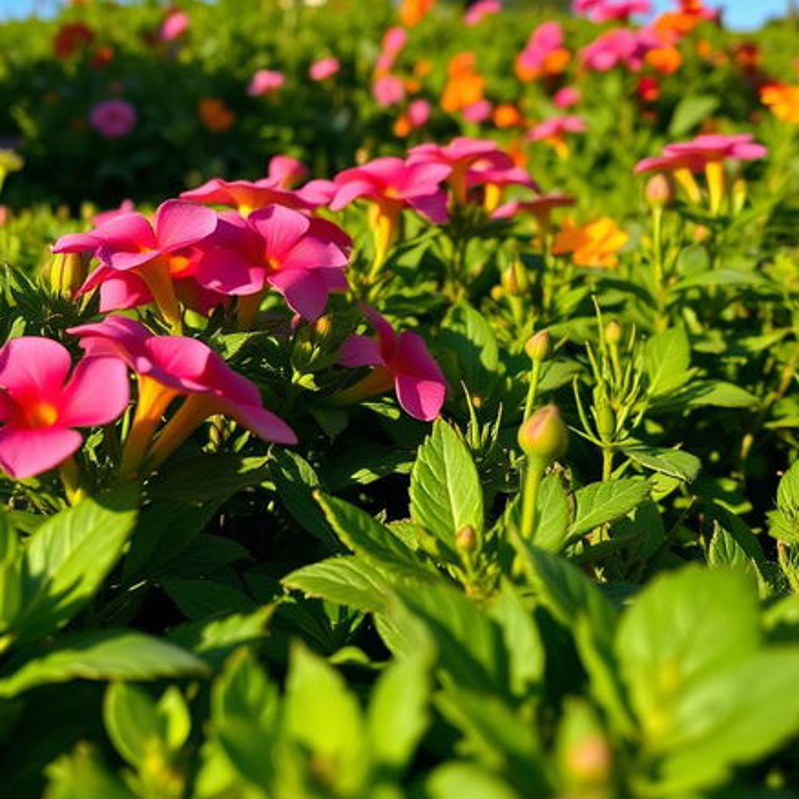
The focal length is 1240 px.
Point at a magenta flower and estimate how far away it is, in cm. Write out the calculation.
Position in the image: (172, 383)
Edges: (70, 331), (294, 442)
Span in pixels = sqrt((294 - 70)^2 + (442 - 331)^2) = 250 px
Real span ≈ 6.2 cm
Depth = focal length * real span / span in pixels = 1240 * 6.2 / 250 = 30.8 cm
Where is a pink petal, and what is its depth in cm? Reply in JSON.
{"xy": [31, 449], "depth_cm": 28.8}
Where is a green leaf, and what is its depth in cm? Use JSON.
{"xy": [103, 661], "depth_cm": 25.8}
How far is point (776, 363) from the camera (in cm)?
55.3
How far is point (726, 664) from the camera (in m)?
0.24
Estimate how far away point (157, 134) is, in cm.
132.7
